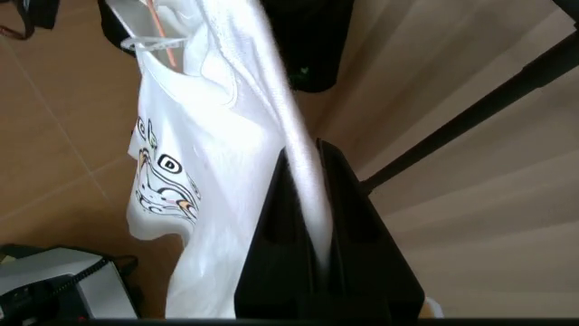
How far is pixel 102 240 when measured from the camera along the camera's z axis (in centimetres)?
102.8

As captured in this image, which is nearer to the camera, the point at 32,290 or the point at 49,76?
the point at 32,290

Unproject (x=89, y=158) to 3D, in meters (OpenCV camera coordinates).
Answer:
(-0.767, -0.010, 1.118)

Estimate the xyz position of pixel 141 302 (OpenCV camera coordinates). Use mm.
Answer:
(-501, 480, 989)

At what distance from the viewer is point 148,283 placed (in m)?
1.017

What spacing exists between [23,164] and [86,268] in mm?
561

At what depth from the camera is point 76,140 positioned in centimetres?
112.9

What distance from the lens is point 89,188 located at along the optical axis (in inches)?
42.42

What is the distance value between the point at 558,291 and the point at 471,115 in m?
0.861

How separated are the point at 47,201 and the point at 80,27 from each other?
0.805 m

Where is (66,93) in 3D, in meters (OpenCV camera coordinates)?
(-0.908, -0.277, 1.184)

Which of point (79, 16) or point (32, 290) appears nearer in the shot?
point (32, 290)

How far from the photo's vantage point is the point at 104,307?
2.566 feet

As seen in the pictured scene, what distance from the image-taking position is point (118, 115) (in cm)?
121.3

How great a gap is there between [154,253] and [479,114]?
1.096 m

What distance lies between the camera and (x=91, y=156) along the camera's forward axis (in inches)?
44.30

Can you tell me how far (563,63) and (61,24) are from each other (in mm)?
1699

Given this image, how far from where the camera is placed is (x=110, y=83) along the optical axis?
1254mm

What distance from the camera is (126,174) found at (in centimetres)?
113.7

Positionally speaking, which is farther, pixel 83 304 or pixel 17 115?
pixel 17 115

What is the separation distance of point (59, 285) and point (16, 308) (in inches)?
3.87
